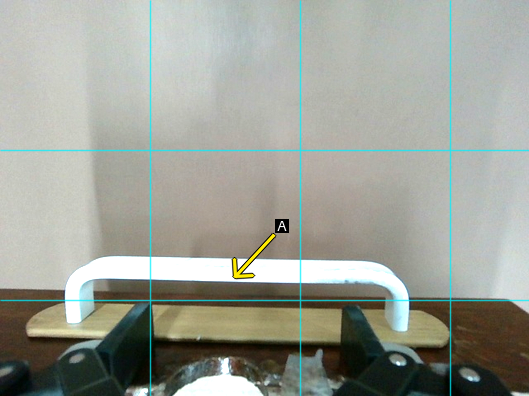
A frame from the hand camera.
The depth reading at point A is sixteen centimetres.
